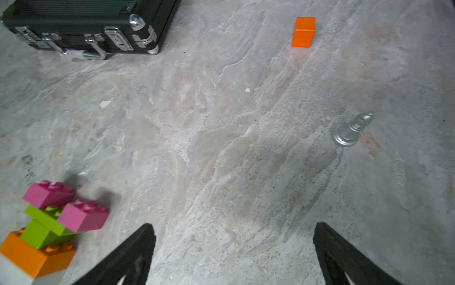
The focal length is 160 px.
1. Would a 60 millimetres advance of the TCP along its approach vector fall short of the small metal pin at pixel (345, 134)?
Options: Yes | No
Yes
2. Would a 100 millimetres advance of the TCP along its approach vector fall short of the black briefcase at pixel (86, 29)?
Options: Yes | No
Yes
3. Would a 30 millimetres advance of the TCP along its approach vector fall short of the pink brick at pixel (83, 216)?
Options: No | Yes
Yes
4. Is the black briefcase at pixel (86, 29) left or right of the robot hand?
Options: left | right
left
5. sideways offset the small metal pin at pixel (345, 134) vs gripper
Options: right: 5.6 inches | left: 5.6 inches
right: 5.6 inches
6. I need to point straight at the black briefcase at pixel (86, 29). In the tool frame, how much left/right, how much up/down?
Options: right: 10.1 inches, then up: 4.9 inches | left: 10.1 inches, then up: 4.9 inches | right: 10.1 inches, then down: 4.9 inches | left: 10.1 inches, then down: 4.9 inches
left: 10.1 inches, then up: 4.9 inches
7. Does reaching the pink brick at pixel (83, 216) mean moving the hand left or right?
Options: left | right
left
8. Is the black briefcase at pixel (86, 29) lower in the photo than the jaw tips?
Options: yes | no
no
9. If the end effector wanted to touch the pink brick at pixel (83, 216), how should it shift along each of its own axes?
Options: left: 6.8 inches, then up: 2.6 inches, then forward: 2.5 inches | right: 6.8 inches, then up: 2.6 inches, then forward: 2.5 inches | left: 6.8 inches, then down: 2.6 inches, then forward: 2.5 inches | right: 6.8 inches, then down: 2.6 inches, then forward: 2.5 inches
left: 6.8 inches, then down: 2.6 inches, then forward: 2.5 inches
